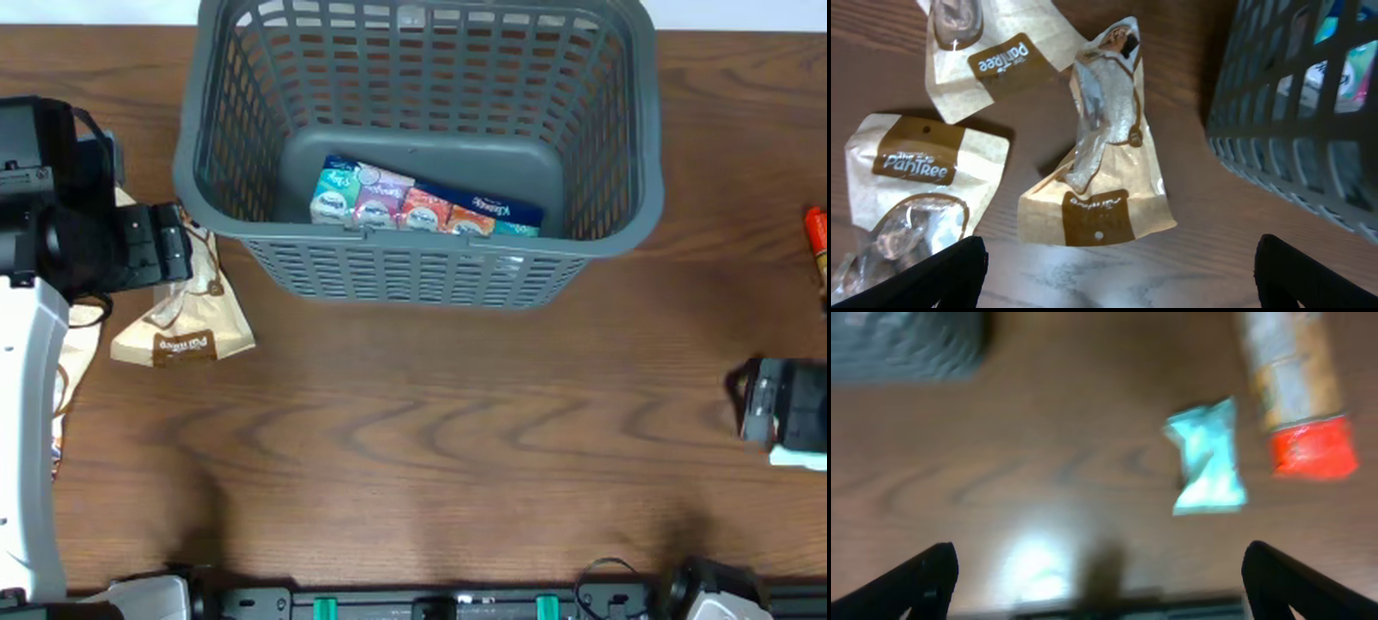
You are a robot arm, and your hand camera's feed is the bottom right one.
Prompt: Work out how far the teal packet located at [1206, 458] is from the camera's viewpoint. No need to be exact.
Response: 32 centimetres.

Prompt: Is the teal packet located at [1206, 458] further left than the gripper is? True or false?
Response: False.

